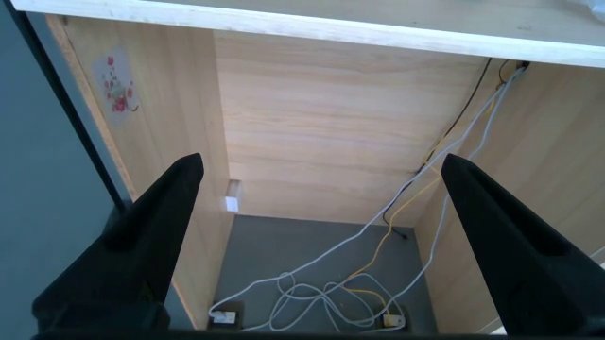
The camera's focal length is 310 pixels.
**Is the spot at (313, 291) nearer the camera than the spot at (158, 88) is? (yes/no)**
no

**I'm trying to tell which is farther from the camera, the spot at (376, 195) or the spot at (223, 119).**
The spot at (376, 195).

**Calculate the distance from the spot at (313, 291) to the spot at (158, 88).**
About 0.832 m.

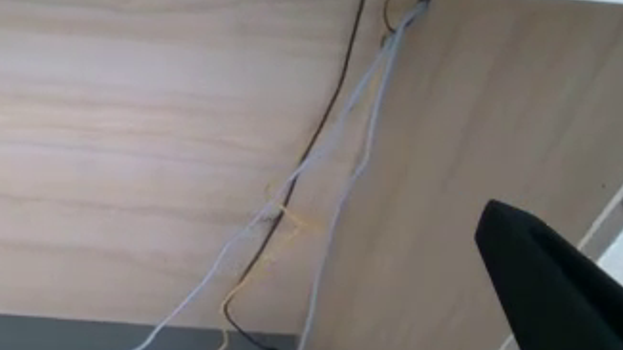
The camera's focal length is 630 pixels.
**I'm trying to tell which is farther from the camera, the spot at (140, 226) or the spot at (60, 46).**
The spot at (140, 226).

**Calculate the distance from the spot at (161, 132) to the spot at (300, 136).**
About 0.204 m.

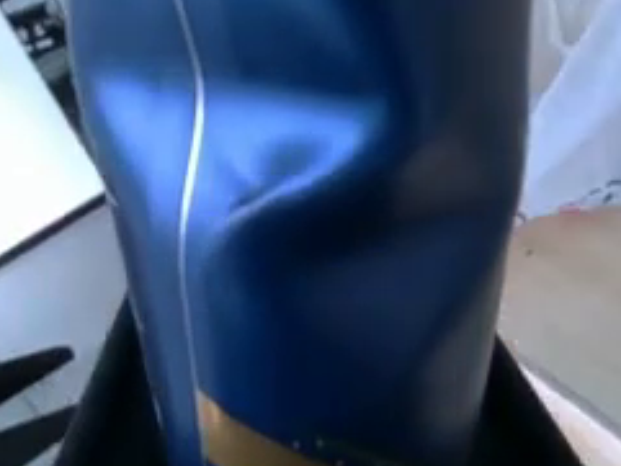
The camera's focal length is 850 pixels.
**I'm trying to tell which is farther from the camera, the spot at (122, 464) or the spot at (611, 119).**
The spot at (611, 119).

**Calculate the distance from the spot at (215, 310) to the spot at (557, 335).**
About 0.358 m.

